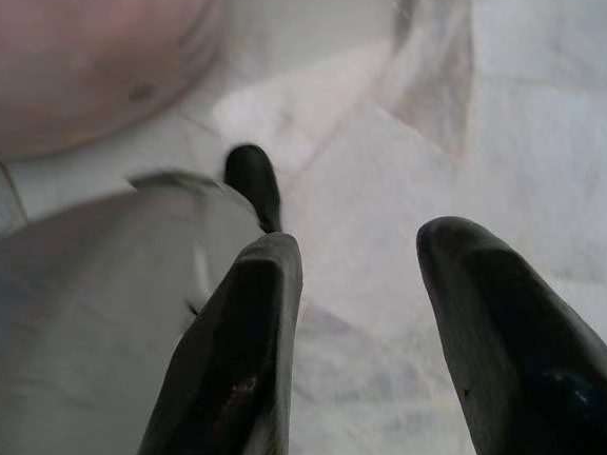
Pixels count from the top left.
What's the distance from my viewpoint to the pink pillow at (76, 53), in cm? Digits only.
37.3
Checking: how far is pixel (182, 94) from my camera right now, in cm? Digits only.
59.6
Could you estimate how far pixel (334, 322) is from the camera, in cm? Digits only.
63.5
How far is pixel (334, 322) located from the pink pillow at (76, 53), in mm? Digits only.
469
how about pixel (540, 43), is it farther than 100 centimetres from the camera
No.
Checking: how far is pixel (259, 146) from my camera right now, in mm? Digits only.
607
